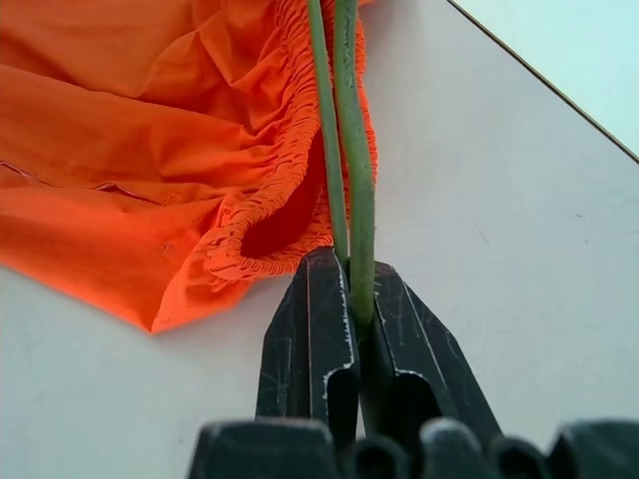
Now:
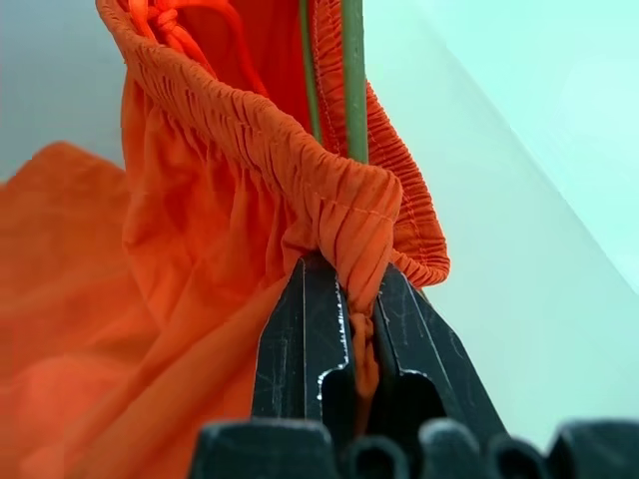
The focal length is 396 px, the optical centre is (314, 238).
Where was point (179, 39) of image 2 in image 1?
out of view
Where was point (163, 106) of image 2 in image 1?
out of view
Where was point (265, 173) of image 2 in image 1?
moved
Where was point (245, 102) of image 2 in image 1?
moved
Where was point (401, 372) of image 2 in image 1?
on the gripper
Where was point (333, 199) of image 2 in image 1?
moved
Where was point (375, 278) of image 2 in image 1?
moved
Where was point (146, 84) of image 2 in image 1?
out of view
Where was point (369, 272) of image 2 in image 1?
moved
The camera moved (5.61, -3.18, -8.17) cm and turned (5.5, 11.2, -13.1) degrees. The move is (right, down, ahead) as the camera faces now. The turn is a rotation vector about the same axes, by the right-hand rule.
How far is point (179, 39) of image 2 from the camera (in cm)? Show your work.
Same point in image 1: out of view, so can't triangulate
Depth by eye ≈ 14.9 cm
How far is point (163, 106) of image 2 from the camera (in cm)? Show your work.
Same point in image 1: out of view, so can't triangulate
Depth by eye ≈ 13.7 cm
